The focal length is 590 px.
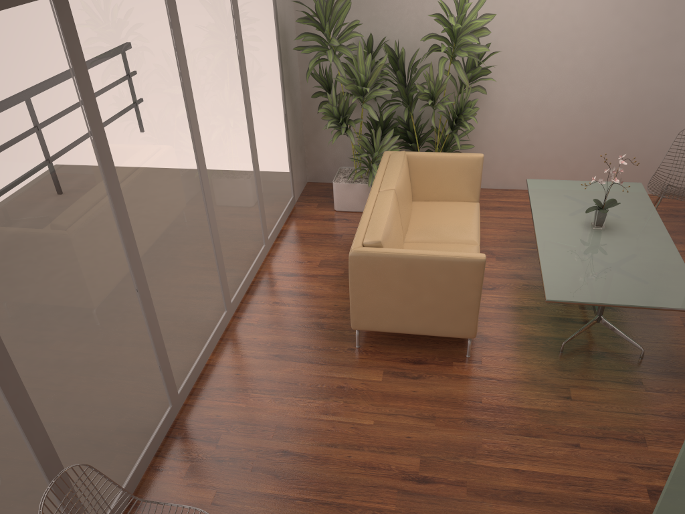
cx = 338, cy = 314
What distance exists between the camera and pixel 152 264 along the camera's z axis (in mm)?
3321

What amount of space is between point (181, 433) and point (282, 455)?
0.67 m

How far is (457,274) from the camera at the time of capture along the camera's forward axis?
12.3 ft

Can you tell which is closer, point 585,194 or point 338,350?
point 338,350

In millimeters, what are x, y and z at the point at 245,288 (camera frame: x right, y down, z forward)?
(-761, -211, 4862)

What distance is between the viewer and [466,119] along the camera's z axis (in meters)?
5.42

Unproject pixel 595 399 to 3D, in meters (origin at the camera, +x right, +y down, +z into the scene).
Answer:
(1.63, 0.54, 3.73)

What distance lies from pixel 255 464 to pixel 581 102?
462 cm

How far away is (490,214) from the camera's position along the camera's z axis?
19.2 feet

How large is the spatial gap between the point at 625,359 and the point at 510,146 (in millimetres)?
2855

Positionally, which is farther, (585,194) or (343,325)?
(585,194)

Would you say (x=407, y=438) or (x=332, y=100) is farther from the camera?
(x=332, y=100)

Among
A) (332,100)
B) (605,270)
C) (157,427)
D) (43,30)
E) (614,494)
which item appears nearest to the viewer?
(43,30)

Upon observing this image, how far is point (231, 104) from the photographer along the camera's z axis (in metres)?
4.29

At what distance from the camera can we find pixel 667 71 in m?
5.37

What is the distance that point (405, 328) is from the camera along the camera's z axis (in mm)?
4062

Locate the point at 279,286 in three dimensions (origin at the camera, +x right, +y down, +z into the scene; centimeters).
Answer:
(-50, -24, 496)

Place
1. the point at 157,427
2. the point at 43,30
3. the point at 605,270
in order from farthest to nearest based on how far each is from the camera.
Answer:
the point at 605,270 → the point at 157,427 → the point at 43,30

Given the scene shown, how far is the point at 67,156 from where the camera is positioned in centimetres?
253

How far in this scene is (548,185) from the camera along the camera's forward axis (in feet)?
16.5

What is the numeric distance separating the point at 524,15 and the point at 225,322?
3835 millimetres

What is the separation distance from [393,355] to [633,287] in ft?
5.26

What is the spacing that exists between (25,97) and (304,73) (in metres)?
4.16
